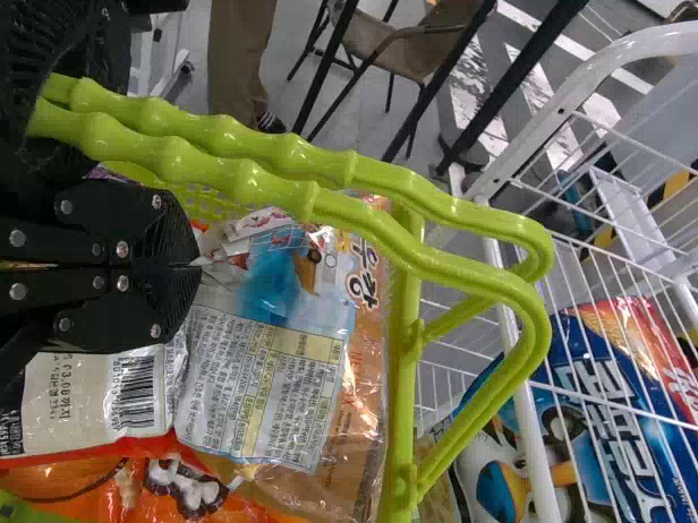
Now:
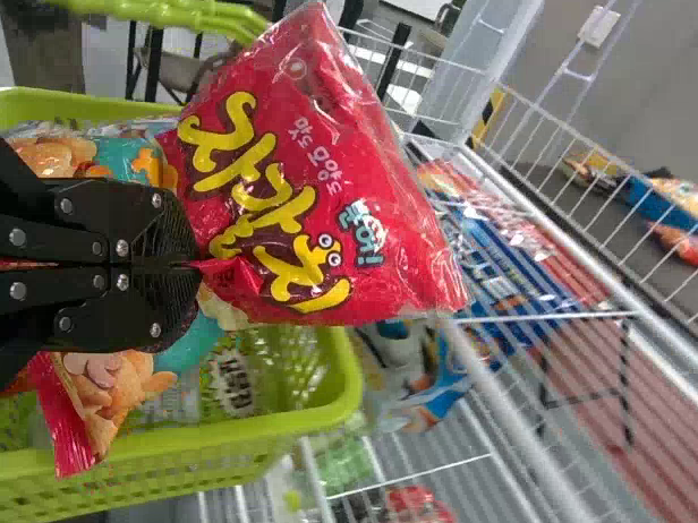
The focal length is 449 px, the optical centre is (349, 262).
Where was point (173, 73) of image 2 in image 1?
[358, 35]
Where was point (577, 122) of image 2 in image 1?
out of view
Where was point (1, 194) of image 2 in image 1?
on the gripper
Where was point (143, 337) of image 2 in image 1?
on the gripper
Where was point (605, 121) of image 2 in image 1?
out of view
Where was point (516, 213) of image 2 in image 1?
out of view
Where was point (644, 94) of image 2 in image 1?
out of view
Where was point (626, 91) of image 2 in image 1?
out of view
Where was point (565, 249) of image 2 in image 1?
out of view
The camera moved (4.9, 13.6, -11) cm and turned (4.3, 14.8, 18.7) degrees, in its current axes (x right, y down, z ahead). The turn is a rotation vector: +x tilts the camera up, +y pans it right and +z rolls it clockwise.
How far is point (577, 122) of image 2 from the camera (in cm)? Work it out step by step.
In image 1: out of view, so can't triangulate
Depth ~ 169.9 cm
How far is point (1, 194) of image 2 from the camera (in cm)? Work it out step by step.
In image 1: it moves with the camera, so can't triangulate
Depth ~ 9.8 cm
